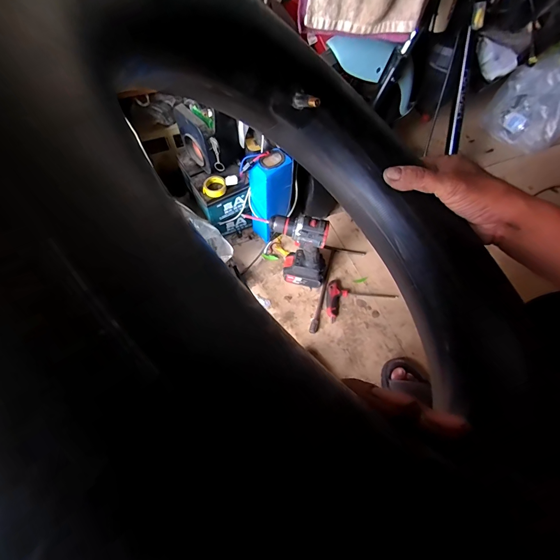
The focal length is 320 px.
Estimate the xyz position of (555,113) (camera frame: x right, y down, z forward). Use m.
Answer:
(1.030, -0.624, 1.193)

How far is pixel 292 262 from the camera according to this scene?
2.892 ft

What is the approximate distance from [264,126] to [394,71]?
0.730m

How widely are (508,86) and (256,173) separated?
105.2cm

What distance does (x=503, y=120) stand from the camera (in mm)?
1273

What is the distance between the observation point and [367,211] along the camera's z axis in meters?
0.374

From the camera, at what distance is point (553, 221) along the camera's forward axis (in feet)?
0.996

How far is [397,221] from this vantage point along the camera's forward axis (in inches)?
14.04

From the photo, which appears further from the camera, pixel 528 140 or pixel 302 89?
pixel 528 140

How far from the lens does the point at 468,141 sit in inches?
50.79

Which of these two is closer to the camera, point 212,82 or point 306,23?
point 212,82

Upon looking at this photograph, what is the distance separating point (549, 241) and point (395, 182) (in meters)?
0.157

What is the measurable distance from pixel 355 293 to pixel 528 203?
62.0 cm

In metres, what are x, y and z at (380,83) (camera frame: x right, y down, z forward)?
(0.282, -0.551, 0.892)

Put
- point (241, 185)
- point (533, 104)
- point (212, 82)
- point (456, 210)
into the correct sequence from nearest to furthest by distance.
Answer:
point (212, 82), point (456, 210), point (241, 185), point (533, 104)

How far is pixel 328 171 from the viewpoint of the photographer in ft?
1.232

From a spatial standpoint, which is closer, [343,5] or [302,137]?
[302,137]

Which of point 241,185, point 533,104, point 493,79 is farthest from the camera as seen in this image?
point 533,104

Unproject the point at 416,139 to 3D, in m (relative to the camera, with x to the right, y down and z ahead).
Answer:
(0.528, -0.541, 1.231)

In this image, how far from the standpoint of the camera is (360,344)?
0.855 m

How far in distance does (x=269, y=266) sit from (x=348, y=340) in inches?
12.18

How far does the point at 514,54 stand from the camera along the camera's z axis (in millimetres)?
861

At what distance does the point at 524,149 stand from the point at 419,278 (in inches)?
51.86
